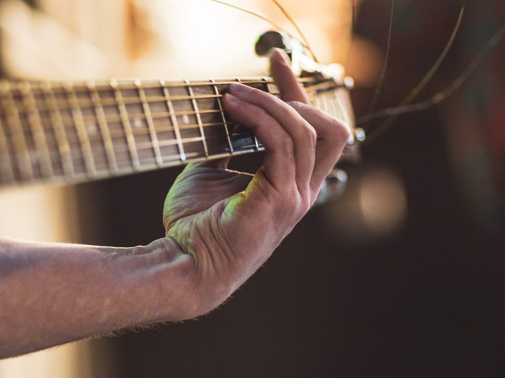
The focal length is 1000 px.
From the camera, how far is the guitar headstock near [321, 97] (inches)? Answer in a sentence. It's 27.3 inches away.
